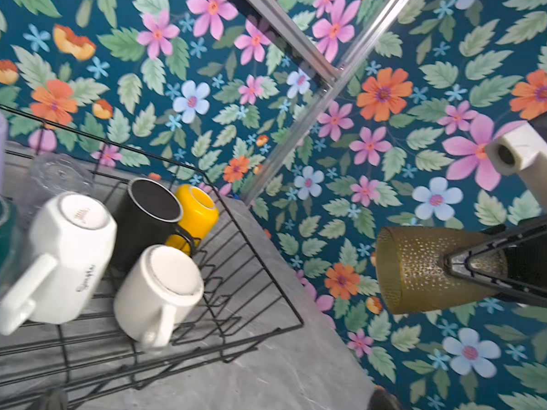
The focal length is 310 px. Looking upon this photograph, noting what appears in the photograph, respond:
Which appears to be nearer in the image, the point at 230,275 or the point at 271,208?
the point at 230,275

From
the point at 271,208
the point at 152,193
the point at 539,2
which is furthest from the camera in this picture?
the point at 271,208

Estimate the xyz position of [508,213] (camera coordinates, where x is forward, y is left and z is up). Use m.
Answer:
(0.678, -0.437, -0.020)

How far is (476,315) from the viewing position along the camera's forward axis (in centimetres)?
68.0

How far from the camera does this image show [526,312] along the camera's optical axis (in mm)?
645

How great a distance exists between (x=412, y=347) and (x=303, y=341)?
0.274 meters

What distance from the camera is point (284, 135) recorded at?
928 millimetres

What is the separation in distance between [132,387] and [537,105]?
2.683ft

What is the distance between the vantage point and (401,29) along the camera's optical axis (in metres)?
0.832

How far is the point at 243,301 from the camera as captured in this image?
573 millimetres

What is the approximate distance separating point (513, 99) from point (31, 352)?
88.0 cm

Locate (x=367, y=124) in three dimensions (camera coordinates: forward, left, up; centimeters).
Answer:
(84.3, -22.4, 18.3)

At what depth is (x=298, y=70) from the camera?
79.9cm

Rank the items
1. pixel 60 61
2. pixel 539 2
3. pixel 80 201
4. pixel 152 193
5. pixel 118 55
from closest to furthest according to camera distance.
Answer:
pixel 80 201
pixel 152 193
pixel 60 61
pixel 118 55
pixel 539 2

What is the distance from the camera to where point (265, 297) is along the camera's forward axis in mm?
634

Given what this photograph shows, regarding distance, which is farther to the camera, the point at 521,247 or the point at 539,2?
the point at 539,2

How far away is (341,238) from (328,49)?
1.435 ft

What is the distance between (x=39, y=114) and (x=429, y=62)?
0.815 m

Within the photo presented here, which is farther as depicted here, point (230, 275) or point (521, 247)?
point (230, 275)

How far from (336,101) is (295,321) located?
0.557 metres

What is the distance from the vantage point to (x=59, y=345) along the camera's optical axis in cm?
25.9

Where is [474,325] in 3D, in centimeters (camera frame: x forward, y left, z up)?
(67.7, -39.2, -23.0)

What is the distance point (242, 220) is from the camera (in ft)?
2.766
